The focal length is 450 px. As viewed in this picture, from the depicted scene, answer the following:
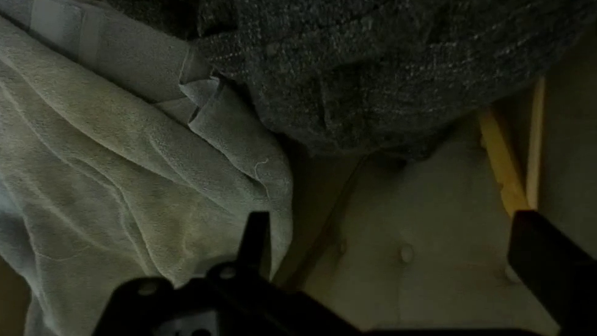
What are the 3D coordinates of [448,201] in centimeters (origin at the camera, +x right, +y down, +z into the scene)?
(15.3, 3.5, 45.5)

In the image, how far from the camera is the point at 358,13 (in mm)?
250

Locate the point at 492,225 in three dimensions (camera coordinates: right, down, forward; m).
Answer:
(0.178, 0.053, 0.407)

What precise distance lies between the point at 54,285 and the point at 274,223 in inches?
11.95

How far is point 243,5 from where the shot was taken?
0.283m

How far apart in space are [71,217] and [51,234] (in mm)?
39

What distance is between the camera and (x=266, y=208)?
0.492 meters

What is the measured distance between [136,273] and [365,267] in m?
0.306

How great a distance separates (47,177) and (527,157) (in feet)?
1.683

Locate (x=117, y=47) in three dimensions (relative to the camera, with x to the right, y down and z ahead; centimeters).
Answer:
(-18.9, -12.6, 47.4)

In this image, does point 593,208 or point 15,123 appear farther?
point 15,123

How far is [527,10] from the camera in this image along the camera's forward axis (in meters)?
0.276

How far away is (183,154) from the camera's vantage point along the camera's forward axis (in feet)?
1.574

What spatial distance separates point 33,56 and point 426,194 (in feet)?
1.391

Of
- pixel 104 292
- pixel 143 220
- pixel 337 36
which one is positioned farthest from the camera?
pixel 104 292

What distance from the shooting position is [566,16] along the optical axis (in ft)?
0.919

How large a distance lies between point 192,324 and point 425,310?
0.385 m

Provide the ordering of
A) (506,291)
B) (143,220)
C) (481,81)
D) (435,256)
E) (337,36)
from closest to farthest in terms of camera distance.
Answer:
(337,36), (481,81), (506,291), (435,256), (143,220)

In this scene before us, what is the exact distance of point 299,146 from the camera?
1.794ft

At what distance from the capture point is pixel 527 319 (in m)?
0.370

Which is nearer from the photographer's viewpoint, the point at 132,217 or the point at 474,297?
the point at 474,297

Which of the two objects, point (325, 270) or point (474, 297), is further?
point (325, 270)

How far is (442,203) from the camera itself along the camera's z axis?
0.461 m
